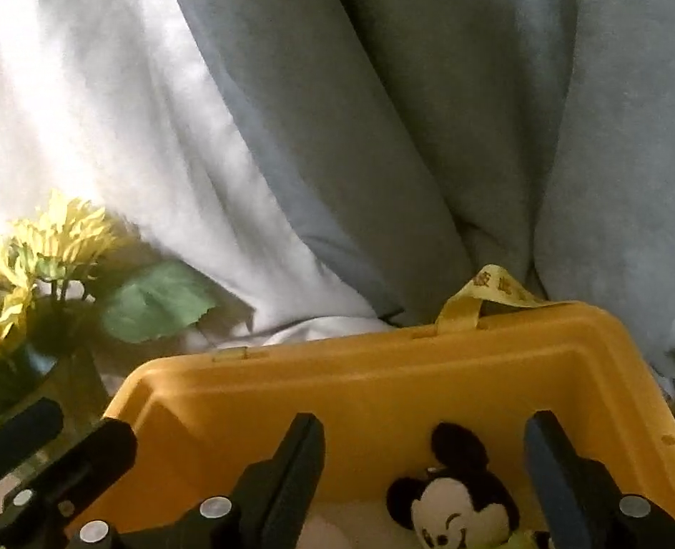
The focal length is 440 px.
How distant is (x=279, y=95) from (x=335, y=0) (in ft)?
0.212

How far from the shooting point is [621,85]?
154 mm

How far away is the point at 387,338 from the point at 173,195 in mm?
190

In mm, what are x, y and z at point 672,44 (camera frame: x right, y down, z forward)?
(141, -108, 135)

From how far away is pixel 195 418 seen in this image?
26.4cm

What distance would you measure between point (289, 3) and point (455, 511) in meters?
0.274

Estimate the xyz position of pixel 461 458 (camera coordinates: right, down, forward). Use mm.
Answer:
(65, 100, 218)

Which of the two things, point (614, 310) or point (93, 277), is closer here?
point (614, 310)

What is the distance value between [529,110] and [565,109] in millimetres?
54

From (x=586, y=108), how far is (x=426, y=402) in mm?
172

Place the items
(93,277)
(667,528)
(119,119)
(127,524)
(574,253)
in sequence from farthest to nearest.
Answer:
(93,277), (119,119), (574,253), (127,524), (667,528)

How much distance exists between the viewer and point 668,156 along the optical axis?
166 millimetres

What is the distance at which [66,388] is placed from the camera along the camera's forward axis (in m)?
0.271

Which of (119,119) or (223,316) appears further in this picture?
(223,316)

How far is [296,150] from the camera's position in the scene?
27.1cm

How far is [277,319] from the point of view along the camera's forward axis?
0.364 metres

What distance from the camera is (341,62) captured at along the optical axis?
21.3 centimetres

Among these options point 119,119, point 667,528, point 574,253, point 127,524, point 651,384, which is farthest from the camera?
point 119,119

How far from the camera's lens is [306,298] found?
14.53 inches

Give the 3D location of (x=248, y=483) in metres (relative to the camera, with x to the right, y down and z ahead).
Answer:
(-0.020, 0.043, 0.084)

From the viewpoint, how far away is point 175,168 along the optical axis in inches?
11.95

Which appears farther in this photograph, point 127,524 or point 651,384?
point 127,524

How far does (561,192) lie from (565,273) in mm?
59
